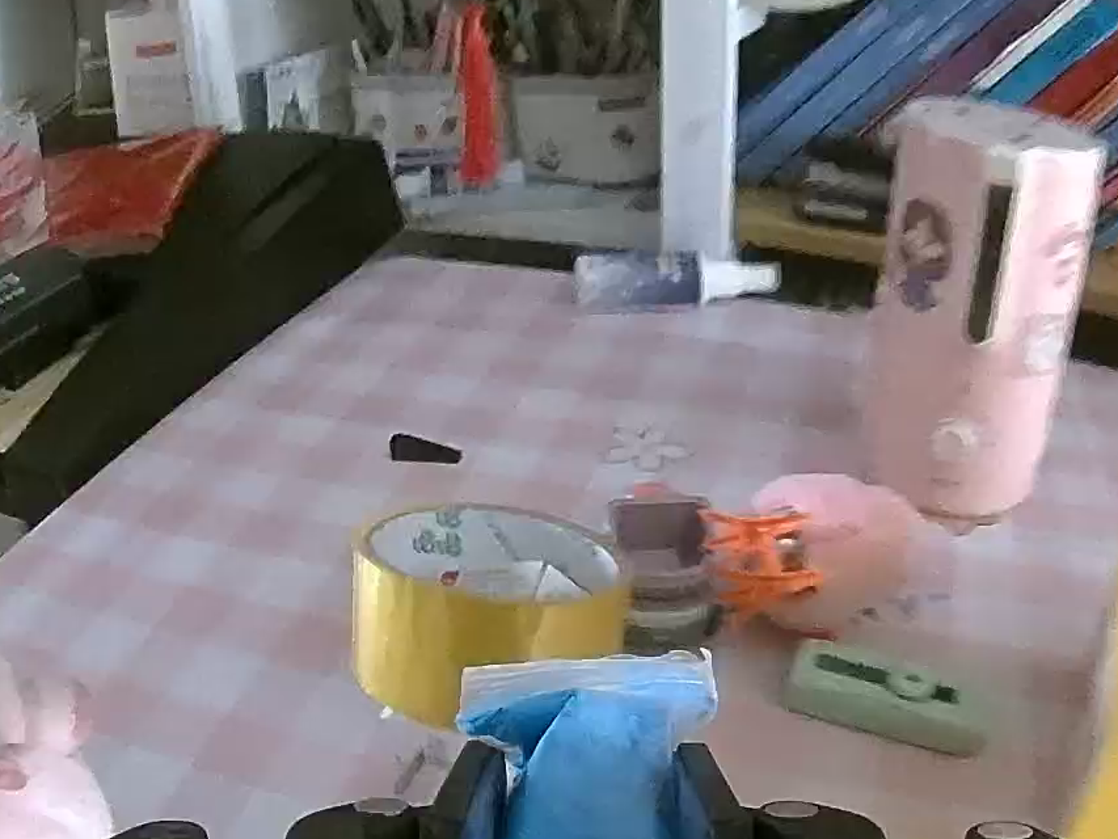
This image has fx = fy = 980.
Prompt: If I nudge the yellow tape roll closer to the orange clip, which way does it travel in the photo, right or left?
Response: right

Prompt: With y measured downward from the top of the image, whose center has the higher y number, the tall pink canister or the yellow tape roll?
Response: the yellow tape roll

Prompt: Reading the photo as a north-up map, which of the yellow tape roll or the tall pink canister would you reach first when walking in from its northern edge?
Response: the tall pink canister

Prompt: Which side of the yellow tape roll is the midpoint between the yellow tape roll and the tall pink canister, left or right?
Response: right

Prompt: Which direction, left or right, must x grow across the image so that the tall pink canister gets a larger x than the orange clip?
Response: right

